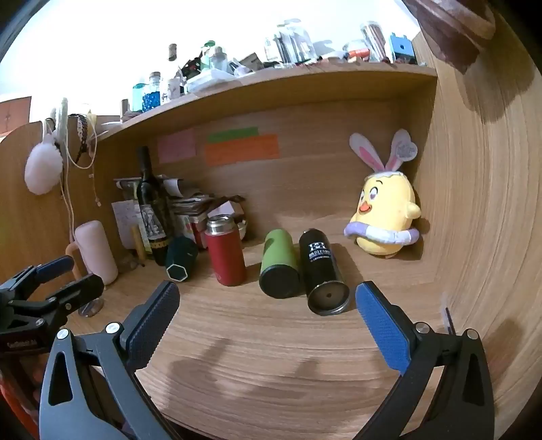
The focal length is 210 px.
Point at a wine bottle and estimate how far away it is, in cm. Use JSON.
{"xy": [151, 194], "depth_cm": 43.0}
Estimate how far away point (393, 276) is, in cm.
33.4
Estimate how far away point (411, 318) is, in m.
0.229
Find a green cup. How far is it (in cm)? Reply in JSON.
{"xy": [279, 274], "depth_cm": 31.9}
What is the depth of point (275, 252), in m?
0.361
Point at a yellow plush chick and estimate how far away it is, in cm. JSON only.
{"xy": [386, 205], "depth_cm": 34.9}
